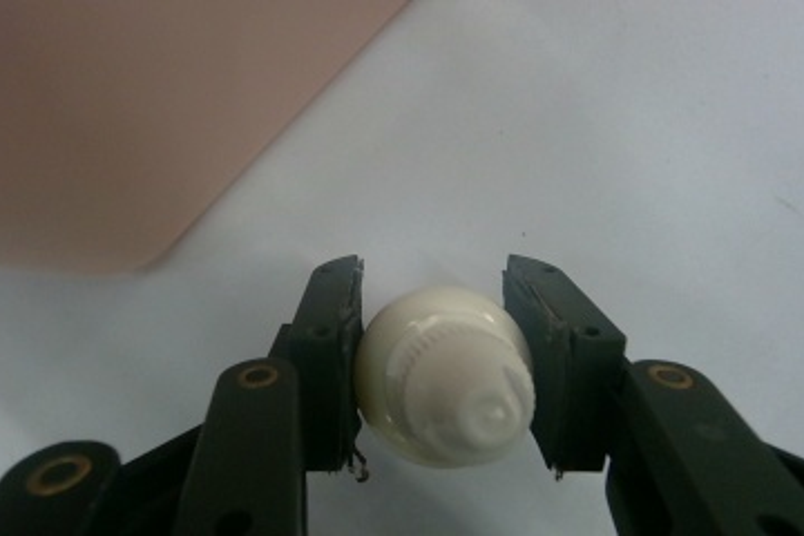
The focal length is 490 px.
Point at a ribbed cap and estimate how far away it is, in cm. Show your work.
Pixel: (445, 374)
Opposite edges: (424, 323), (492, 458)
Apparent size = sqrt((492 - 424)^2 + (458 - 323)^2) = 151 px
Actual size: about 2.3 cm
Distance = focal length * actual size / apparent size = 490 * 2.3 / 151 = 7.5 cm
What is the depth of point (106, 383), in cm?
13.1
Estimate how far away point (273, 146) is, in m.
0.137
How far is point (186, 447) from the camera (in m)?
0.066
